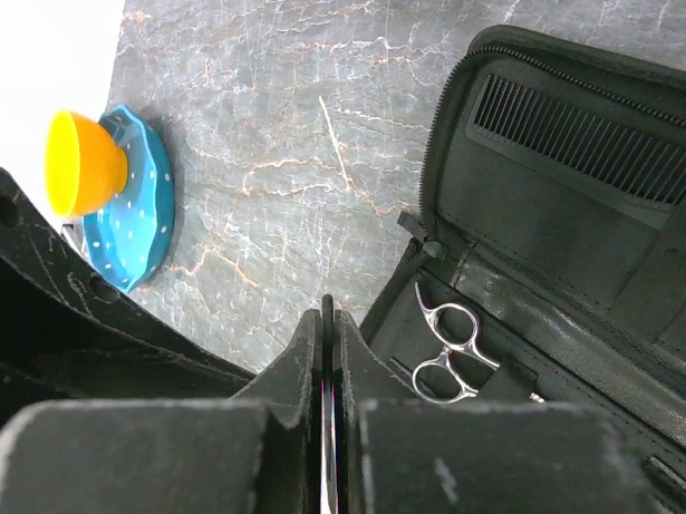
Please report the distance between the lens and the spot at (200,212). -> 0.397 m
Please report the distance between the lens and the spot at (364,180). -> 0.273 m
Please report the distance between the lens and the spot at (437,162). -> 0.214 m
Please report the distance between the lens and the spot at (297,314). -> 0.317 m
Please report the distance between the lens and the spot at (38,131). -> 0.558 m
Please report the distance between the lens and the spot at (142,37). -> 0.458 m
